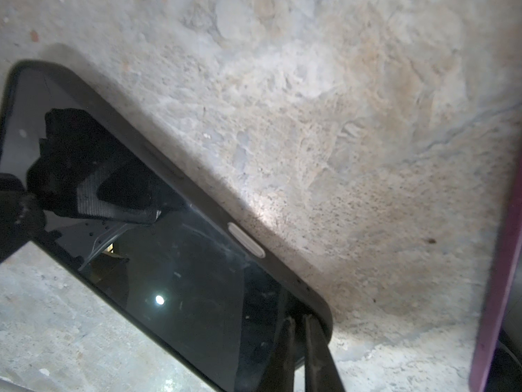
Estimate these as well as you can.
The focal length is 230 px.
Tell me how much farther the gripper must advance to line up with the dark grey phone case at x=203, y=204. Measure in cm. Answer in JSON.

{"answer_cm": 1.6}

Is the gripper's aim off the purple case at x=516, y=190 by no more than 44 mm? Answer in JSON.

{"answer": false}

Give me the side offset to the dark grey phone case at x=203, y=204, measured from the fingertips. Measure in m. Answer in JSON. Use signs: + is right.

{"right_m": -0.033}

